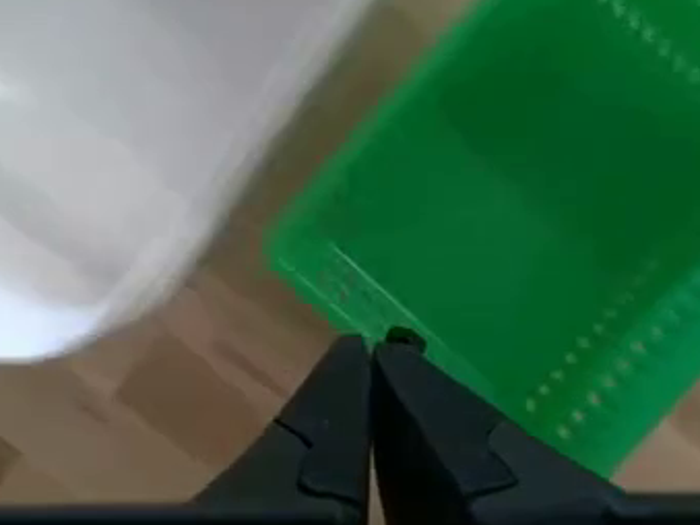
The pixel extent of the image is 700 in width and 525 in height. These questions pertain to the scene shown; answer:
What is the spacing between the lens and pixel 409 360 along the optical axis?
0.095 m

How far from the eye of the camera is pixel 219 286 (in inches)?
11.66

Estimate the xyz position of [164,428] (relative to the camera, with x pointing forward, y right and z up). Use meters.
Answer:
(0.295, -0.083, -0.074)

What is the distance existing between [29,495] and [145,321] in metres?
0.093

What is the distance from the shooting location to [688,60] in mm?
235

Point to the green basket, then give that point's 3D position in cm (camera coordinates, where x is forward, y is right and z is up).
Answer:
[606, 184], at (26.8, 9.9, 3.0)

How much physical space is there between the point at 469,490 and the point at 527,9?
22.6 centimetres

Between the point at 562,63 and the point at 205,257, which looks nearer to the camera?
the point at 562,63

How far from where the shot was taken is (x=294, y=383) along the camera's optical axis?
0.981ft

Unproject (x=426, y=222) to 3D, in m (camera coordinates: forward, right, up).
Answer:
(0.271, 0.030, 0.016)

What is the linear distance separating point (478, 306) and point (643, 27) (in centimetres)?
11.7

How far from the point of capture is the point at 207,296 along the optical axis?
0.296 m

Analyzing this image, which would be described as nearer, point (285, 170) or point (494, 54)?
point (494, 54)

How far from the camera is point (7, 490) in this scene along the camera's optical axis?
0.955 feet

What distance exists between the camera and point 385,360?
0.095m

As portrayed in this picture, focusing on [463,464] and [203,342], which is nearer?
[463,464]

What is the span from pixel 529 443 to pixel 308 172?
0.237 meters

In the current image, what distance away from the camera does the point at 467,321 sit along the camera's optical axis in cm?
27.4
